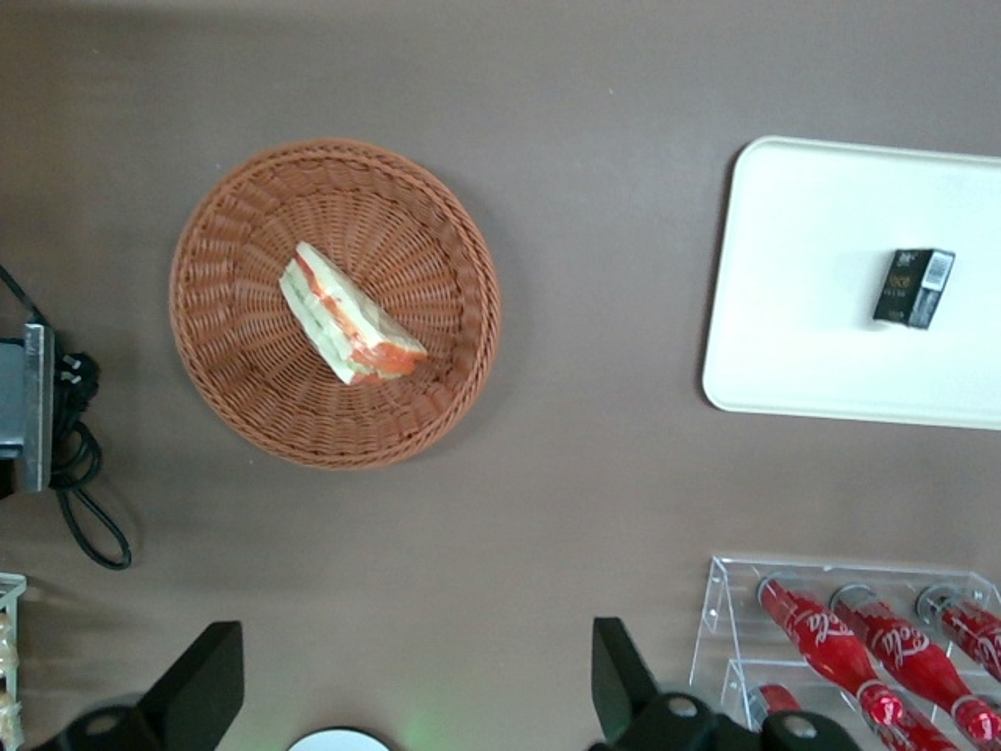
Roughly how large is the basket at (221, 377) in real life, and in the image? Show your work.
Actual size ≈ 28.9 cm
Opposite edges: (169, 304), (499, 304)
Size in the image = 499 − 169 = 330 px
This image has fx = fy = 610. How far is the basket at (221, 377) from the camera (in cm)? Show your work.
Depth = focal length × actual size ÷ size in the image = 610 × 28.9 ÷ 330 = 53.4 cm
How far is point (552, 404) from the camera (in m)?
0.618
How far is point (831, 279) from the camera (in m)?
0.596
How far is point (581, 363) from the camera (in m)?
0.610
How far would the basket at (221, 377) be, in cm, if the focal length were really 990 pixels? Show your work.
Depth = focal length × actual size ÷ size in the image = 990 × 28.9 ÷ 330 = 86.7 cm
